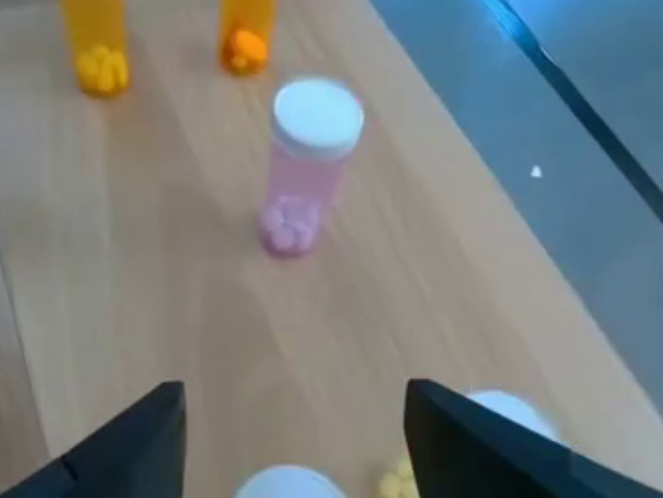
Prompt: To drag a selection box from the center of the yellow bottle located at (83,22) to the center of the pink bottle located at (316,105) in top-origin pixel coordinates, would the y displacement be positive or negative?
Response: positive

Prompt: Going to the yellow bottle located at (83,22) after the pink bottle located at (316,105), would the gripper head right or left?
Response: left

